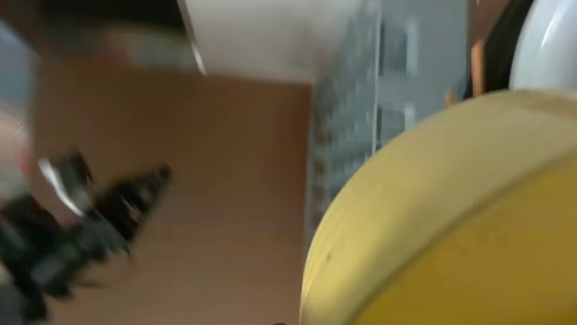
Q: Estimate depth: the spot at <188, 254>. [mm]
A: 1089
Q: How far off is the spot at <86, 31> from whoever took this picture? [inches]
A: 44.5
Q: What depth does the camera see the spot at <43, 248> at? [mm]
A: 535
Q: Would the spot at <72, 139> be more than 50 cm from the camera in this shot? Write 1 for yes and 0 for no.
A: 1
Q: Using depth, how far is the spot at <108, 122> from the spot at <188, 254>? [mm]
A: 389
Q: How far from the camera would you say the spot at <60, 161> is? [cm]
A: 52.6
